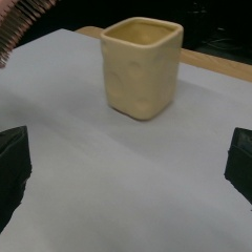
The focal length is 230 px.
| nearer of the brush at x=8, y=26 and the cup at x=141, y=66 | the brush |
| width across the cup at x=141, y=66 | 3.9 inches |
